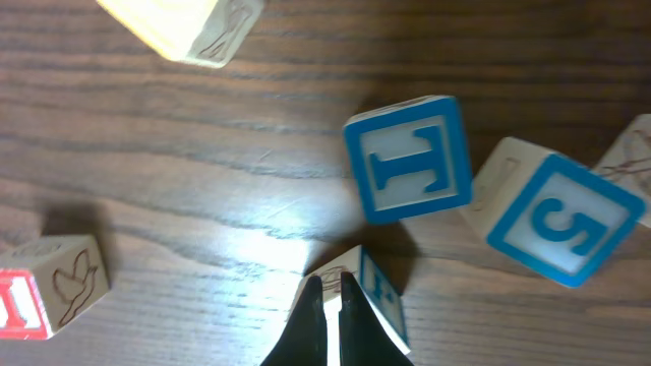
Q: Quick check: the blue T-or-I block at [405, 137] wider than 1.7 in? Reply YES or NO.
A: NO
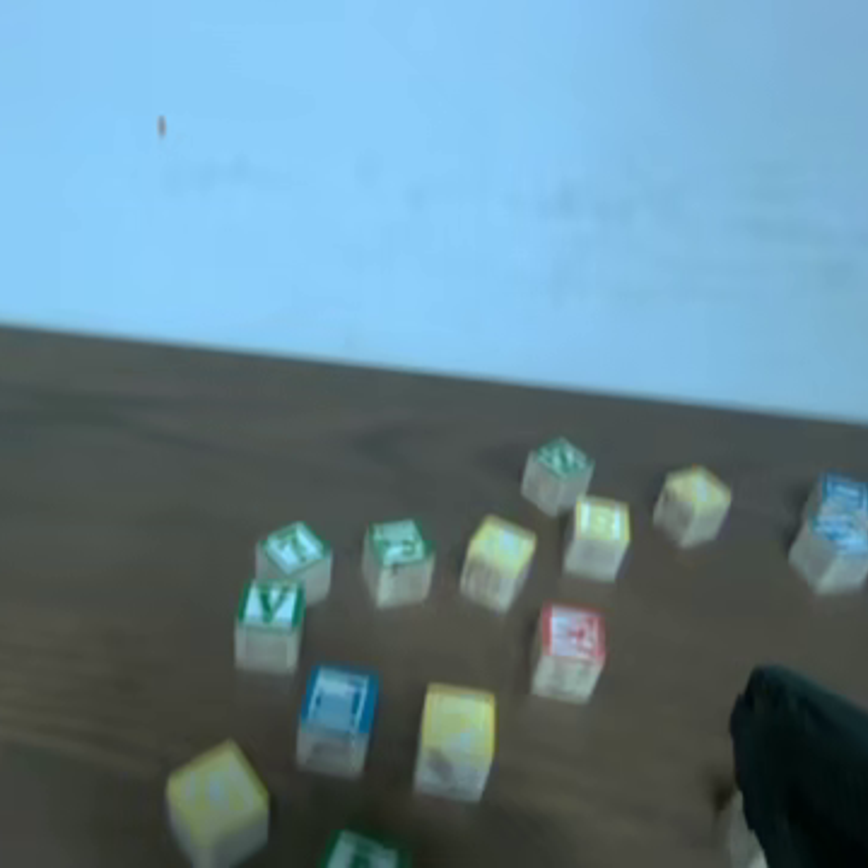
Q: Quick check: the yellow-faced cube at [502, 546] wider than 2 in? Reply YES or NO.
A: NO
